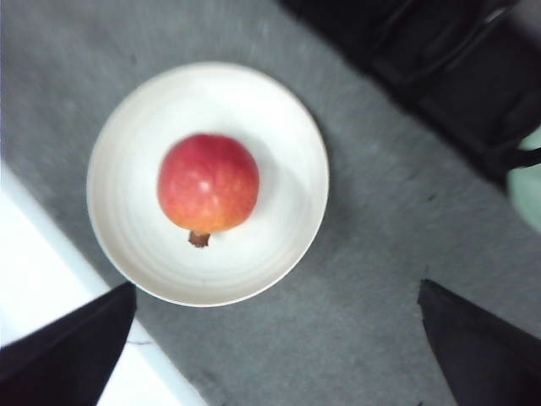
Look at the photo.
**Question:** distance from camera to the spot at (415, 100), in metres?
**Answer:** 0.320 m

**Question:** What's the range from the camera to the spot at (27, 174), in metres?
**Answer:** 0.359 m

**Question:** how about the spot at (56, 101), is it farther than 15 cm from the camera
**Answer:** yes

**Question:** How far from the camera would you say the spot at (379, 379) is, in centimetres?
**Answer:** 31.3 cm

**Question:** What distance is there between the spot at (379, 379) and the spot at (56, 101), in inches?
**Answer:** 15.1 in

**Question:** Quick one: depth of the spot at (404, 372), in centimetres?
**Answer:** 31.3 cm

